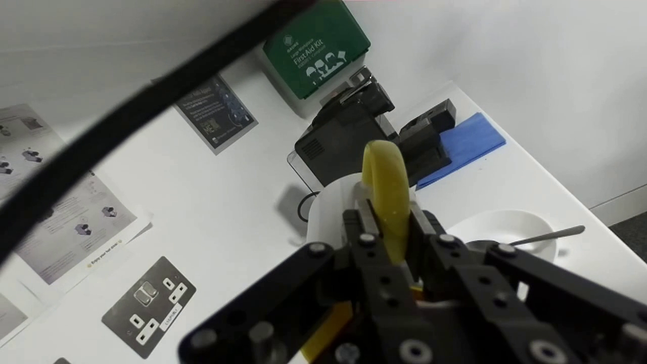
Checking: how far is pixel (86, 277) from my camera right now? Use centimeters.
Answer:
48.1 centimeters
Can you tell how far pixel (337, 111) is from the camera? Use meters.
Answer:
0.750 meters
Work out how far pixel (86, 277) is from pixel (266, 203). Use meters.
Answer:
0.490 meters
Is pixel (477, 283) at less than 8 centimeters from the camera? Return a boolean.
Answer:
false
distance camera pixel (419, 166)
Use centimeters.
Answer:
79.0 centimeters
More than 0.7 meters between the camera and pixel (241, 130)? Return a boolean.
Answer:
true
